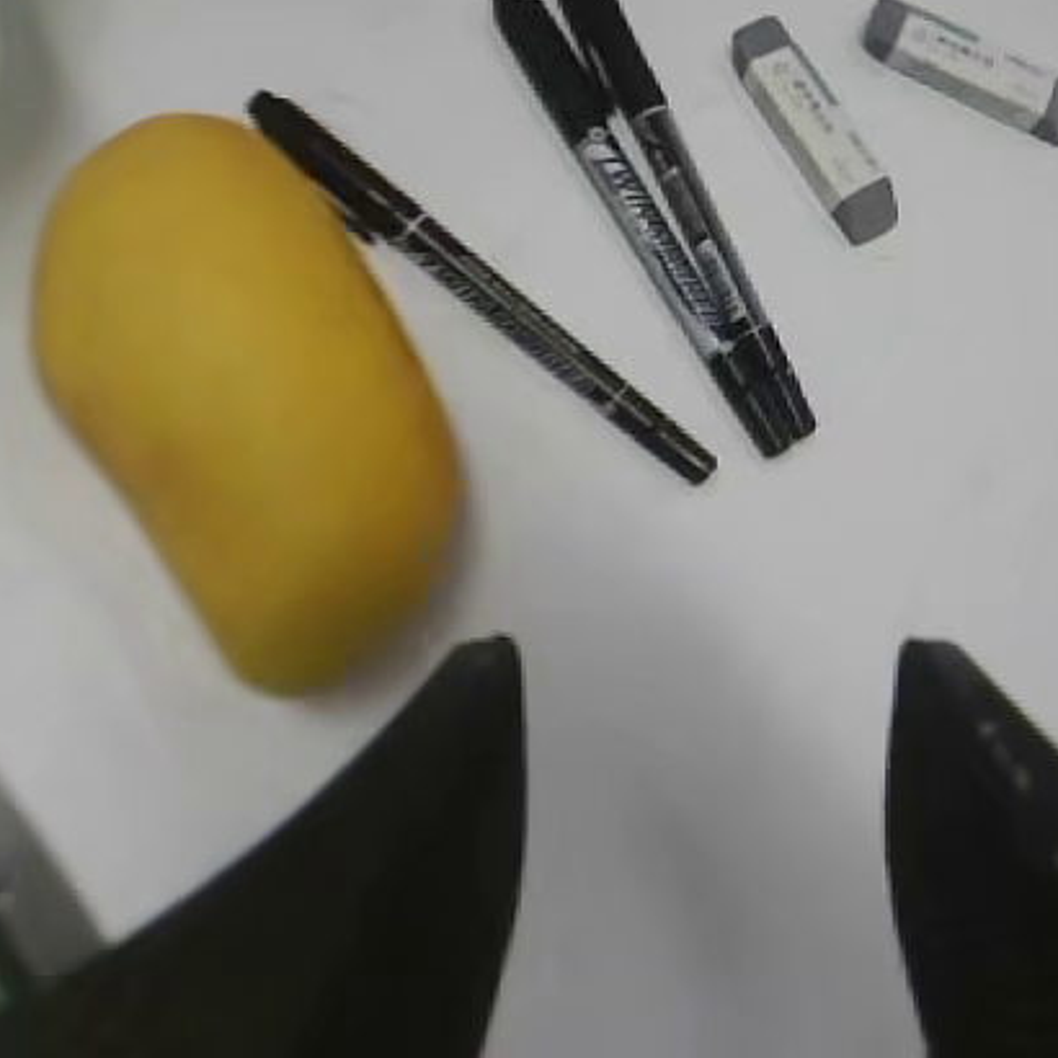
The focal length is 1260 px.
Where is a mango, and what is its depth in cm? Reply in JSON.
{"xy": [241, 427], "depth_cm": 22.6}
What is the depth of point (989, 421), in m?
0.32
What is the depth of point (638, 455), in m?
0.30
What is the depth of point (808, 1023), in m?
0.26
